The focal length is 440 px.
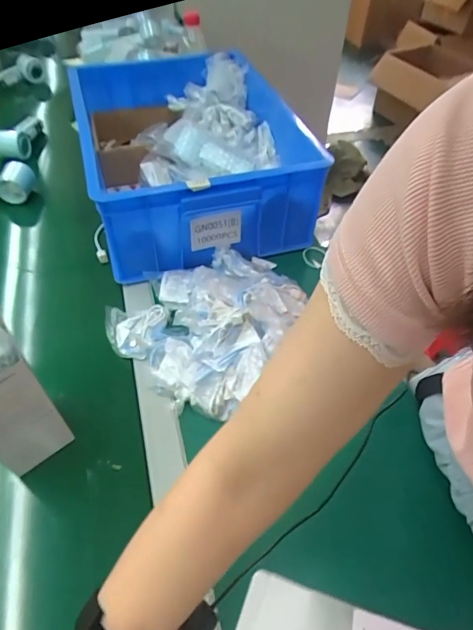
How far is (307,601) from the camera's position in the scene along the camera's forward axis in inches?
16.01

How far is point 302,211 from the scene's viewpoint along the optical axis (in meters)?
0.694

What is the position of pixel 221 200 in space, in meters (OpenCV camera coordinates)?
(-0.020, -0.159, 0.608)

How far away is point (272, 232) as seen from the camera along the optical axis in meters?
0.698

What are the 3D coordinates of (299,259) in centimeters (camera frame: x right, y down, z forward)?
(10.9, -9.7, 75.8)

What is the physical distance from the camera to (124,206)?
57.7cm

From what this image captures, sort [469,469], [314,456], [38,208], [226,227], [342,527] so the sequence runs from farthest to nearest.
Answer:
[38,208] > [226,227] > [342,527] > [469,469] > [314,456]

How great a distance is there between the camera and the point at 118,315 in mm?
615

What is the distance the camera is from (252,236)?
0.691 m

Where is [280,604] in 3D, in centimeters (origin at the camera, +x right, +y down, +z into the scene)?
(4.0, 26.7, 40.3)

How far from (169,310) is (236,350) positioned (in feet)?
0.432

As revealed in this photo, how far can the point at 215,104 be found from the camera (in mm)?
842

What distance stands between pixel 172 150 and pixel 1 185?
0.314 meters

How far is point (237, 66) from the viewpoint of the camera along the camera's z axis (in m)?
0.861

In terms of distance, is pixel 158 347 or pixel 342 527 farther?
pixel 158 347

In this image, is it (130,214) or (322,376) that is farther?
(130,214)

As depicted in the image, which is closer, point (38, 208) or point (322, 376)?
point (322, 376)

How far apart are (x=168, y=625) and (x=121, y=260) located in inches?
18.66

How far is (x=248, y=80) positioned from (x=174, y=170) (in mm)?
335

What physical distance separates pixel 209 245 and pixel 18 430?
1.254 feet

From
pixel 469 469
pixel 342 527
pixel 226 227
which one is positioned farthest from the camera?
pixel 226 227

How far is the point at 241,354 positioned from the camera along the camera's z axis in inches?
21.47

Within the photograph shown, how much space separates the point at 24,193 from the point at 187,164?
299 mm
